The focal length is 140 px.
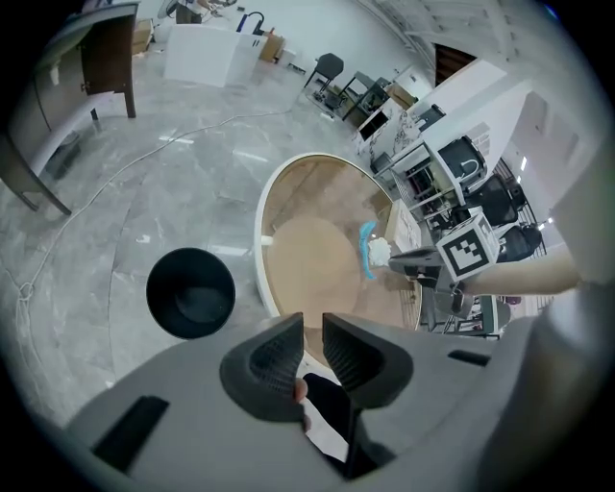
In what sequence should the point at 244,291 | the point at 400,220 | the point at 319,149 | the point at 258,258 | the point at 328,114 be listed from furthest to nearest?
the point at 328,114 → the point at 319,149 → the point at 244,291 → the point at 400,220 → the point at 258,258

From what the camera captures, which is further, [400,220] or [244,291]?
[244,291]

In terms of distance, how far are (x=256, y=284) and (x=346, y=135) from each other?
221.1 centimetres

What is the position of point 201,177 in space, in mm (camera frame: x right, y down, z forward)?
(-524, -324, 573)

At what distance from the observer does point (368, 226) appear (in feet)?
1.082

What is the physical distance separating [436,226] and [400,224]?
5.701 feet

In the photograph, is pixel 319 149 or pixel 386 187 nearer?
pixel 319 149

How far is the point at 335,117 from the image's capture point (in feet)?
6.090

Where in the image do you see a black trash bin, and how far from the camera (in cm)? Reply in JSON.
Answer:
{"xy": [191, 294], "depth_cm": 42.9}

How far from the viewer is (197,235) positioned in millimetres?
505

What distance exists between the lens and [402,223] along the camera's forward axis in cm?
41.6

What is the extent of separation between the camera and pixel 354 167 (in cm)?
43.9

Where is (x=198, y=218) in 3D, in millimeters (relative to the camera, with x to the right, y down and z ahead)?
(-470, -108, 524)

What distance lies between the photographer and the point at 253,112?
0.908 m

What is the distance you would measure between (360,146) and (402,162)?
1.927ft

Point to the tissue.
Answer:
[381, 251]

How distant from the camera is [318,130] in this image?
1.348 metres

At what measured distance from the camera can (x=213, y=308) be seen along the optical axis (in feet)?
1.484

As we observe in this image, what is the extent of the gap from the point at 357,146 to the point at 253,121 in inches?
54.19
